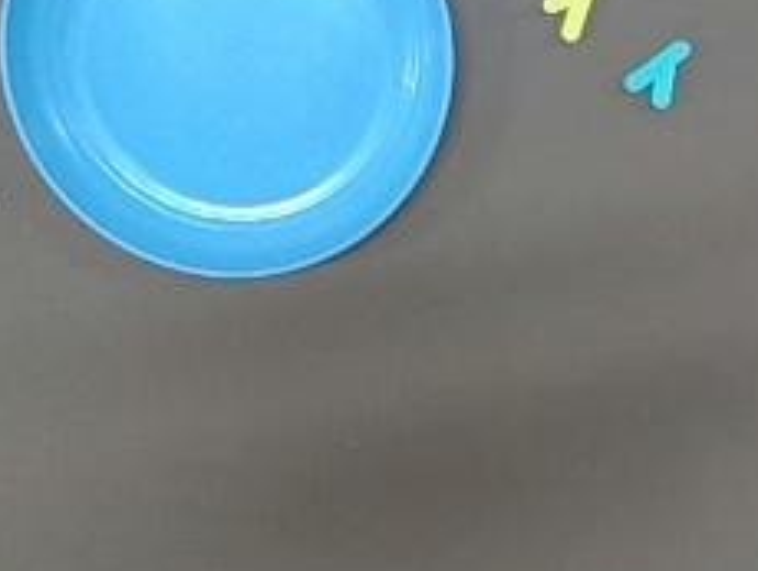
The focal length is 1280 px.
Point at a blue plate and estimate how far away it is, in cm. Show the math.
Location: (222, 18)
Edges: (1, 51), (453, 51)
Apparent span = 453 − 1 = 452 px
Actual span ≈ 19.9 cm
Distance from the camera = focal length × actual span / apparent span = 1280 × 19.9 / 452 = 56.4 cm
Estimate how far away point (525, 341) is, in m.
0.62
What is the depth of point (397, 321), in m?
0.62
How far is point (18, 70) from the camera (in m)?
0.56
